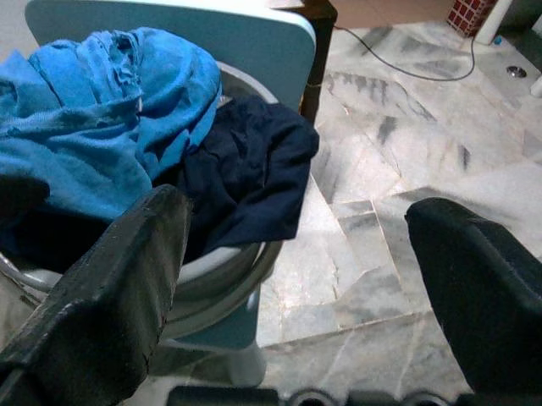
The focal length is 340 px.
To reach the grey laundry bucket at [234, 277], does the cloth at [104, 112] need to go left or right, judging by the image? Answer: right
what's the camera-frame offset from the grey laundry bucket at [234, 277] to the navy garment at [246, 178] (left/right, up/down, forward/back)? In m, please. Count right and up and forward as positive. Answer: 0.019, 0.111, -0.061
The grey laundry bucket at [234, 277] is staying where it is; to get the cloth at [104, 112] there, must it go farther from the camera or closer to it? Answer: farther
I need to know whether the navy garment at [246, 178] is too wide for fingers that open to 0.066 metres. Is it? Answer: yes
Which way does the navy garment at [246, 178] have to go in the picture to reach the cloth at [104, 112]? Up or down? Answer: up
